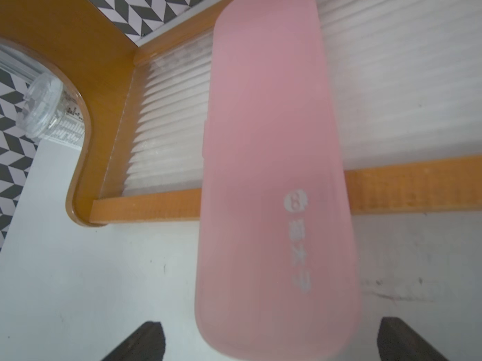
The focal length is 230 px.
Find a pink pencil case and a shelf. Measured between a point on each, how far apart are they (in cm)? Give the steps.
Pink pencil case: at (269, 158), depth: about 12.6 cm
Shelf: at (446, 182), depth: about 9.2 cm
Gap across the image: about 6.7 cm
Depth gap = 12.6 - 9.2 = 3.4 cm
Distance = sqrt(gap across the image^2 + depth gap^2) = sqrt(6.7^2 + 3.4^2) = 7.5 cm
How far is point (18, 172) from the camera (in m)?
0.411
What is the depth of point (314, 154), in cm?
11.4
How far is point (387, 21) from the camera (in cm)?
13.7
